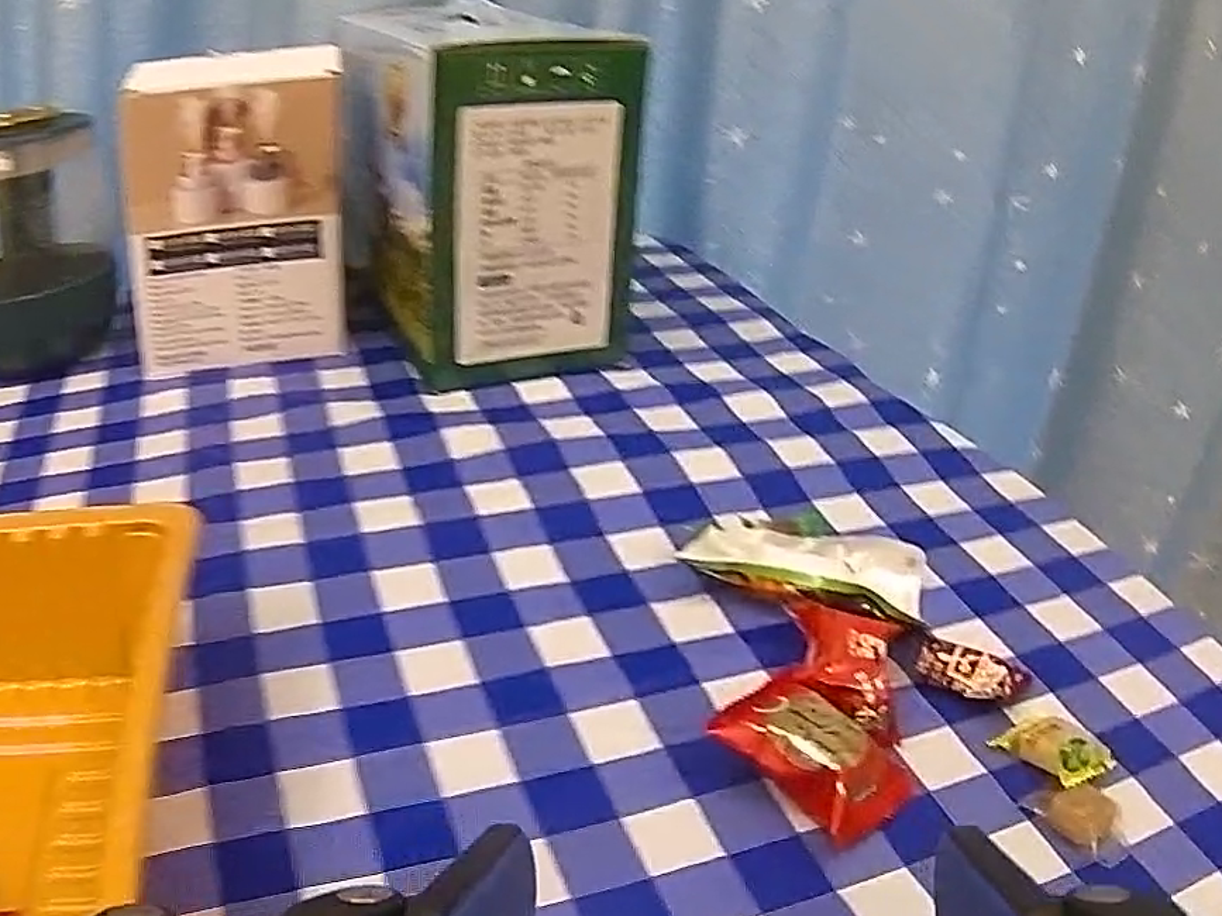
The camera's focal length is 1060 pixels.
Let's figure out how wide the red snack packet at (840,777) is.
3.4 cm
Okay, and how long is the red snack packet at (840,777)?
6.7 cm
